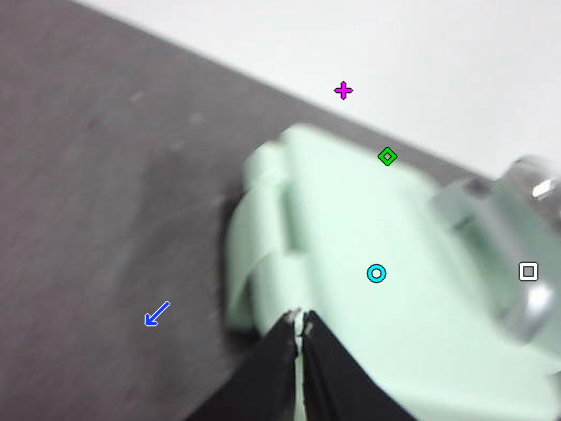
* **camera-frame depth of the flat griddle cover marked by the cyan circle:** 11.7 inches
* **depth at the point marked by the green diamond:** 28.4 inches
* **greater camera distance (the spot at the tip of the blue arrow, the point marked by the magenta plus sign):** the point marked by the magenta plus sign
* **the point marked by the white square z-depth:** 12.0 inches
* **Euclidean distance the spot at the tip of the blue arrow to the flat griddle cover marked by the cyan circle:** 5.8 inches
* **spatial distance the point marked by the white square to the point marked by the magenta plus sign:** 19.8 inches
